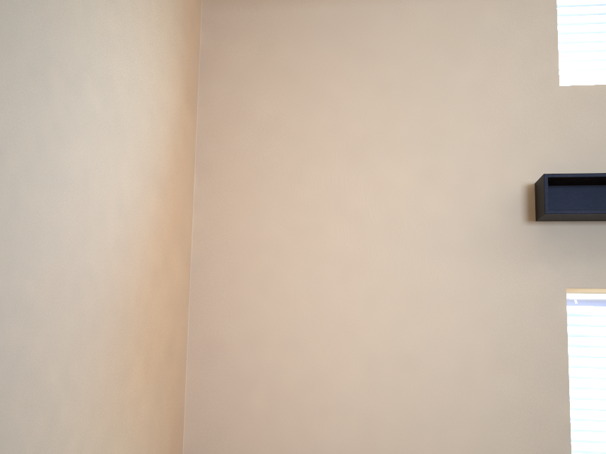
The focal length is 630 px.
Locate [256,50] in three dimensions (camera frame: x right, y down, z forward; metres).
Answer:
(-0.28, -1.06, 3.83)

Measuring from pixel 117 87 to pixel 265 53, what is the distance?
1340 mm

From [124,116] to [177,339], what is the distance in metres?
1.28

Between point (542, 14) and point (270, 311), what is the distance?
2.30 m

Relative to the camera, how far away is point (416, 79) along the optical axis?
12.0 ft

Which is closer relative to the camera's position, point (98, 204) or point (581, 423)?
point (98, 204)

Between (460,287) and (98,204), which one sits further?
(460,287)

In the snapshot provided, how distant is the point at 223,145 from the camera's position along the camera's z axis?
3.75 meters

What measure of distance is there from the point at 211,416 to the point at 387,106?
204 cm

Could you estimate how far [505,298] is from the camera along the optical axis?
11.1 ft

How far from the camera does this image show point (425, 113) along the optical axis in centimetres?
363

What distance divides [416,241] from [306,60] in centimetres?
126

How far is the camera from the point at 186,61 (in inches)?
142

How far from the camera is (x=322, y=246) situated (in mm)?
3564

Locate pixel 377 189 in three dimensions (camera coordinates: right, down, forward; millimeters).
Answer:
(427, -212, 3583)

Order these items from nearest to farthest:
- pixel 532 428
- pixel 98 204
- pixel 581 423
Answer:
pixel 98 204 → pixel 532 428 → pixel 581 423

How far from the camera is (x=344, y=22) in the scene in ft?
12.4

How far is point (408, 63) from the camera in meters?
3.69

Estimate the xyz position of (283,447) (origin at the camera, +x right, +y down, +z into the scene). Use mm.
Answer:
(-109, 1218, 3393)

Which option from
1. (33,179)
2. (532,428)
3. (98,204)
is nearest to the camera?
(33,179)

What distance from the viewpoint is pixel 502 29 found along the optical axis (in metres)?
3.66

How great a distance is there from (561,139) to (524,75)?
0.43 m

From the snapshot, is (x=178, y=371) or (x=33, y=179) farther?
(x=178, y=371)
